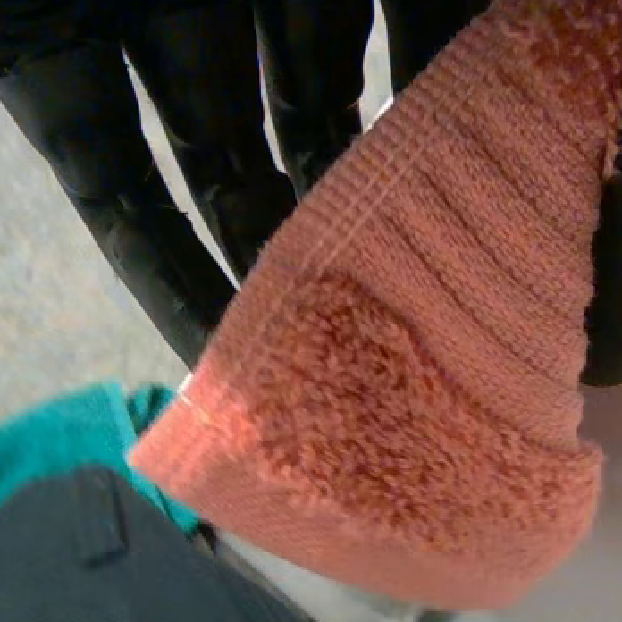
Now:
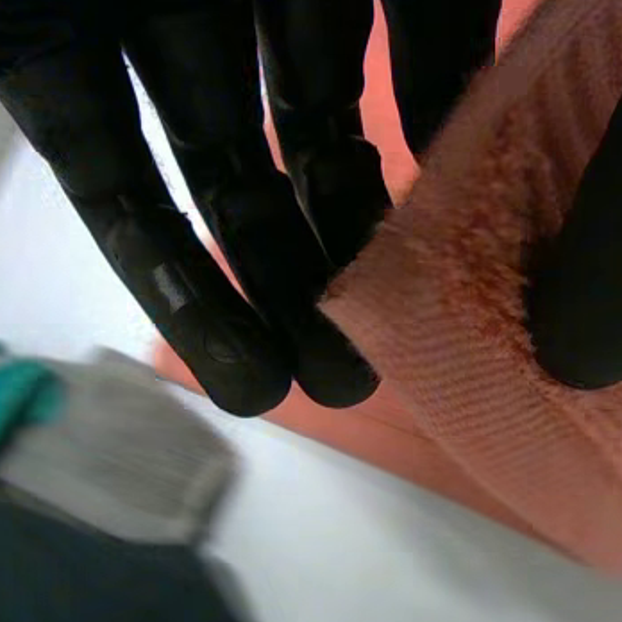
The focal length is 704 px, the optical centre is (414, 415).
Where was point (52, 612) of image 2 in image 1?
out of view
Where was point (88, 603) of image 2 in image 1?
out of view
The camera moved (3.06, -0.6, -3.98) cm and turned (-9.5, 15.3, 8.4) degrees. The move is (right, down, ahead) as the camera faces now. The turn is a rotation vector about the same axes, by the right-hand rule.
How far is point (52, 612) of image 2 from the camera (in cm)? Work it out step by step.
Same point in image 1: out of view, so can't triangulate
Depth ≈ 22.6 cm
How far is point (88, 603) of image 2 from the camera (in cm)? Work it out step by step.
Same point in image 1: out of view, so can't triangulate
Depth ≈ 23.1 cm
